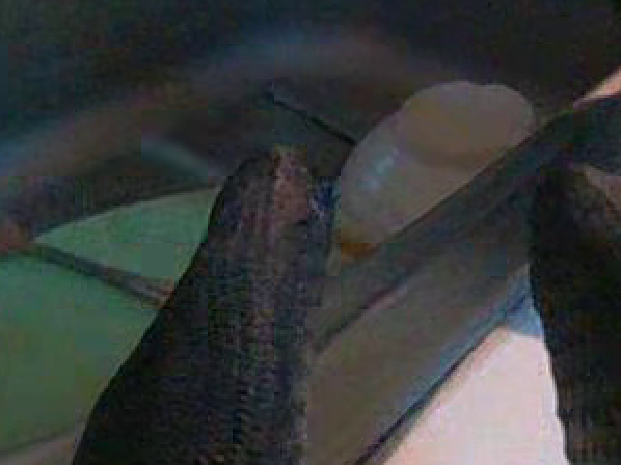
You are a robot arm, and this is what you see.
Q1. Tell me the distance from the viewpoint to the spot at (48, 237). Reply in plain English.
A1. Close to 0.441 m.

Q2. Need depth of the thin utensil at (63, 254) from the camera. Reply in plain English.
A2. Roughly 0.425 m from the viewpoint.

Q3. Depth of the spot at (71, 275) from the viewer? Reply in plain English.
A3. Close to 0.415 m.

